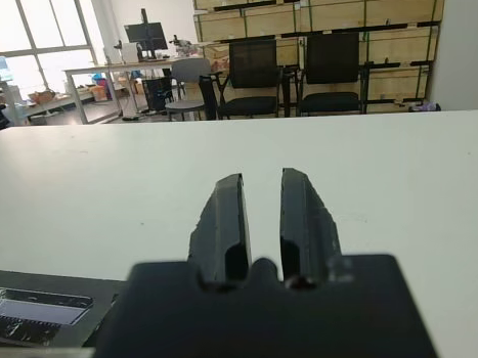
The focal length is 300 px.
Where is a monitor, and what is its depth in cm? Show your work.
Pixel: (149, 35)
Opposite edges: (145, 24), (147, 50)
Span in the image = √((147 - 145)² + (50 - 24)²) = 26 px
Physical span ≈ 27.8 cm
Distance from the camera = focal length × physical span / span in the image = 300 × 27.8 / 26 = 320.8 cm
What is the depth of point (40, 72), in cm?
384.2
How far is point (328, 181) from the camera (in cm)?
37.7
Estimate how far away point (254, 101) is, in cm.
221.3
